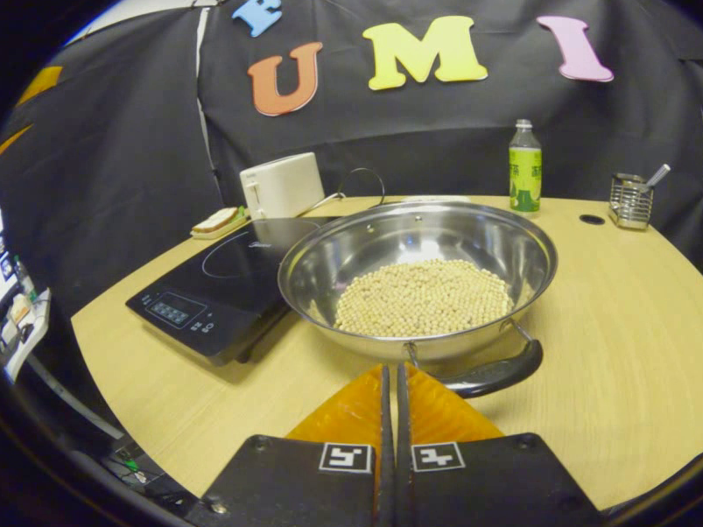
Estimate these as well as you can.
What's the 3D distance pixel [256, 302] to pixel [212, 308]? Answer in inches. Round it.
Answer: 2 in.
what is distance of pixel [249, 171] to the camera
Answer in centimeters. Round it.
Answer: 61 cm.
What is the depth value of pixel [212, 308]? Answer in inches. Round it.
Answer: 11 in.
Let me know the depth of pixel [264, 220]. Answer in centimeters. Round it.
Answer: 56 cm.
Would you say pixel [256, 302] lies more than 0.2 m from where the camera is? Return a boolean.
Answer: True
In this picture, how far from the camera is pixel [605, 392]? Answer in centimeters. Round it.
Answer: 12 cm.
